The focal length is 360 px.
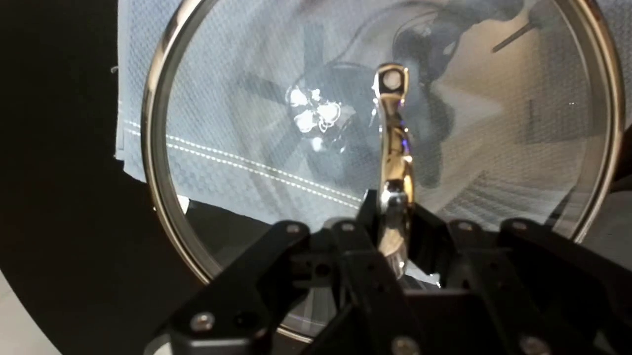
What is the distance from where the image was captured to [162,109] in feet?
0.66

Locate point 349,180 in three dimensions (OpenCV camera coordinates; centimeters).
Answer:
(3.1, 0.2, 34.5)

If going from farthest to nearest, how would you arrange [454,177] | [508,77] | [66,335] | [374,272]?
[66,335] → [454,177] → [508,77] → [374,272]

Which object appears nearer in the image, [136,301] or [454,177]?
[454,177]

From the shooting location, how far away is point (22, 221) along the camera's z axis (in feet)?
1.49

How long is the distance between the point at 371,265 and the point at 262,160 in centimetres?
26.7

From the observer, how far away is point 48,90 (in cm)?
36.6

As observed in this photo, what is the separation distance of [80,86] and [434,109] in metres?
0.34

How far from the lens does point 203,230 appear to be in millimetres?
412

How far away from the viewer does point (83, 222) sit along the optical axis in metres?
0.44

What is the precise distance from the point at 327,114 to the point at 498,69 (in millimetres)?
139

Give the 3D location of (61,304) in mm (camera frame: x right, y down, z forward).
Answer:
(-362, 180, 513)

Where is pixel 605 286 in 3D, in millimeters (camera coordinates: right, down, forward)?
(76, 28, 96)

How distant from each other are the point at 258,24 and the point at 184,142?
138mm

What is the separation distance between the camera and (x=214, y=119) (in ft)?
1.12

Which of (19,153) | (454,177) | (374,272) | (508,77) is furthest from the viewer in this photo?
(19,153)

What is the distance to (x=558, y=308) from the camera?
0.337 ft

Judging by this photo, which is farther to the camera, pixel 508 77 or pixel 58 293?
pixel 58 293

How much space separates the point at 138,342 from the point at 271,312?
533 millimetres

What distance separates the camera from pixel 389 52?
0.29 meters

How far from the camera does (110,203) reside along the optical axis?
0.42 m

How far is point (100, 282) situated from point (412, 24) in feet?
1.59
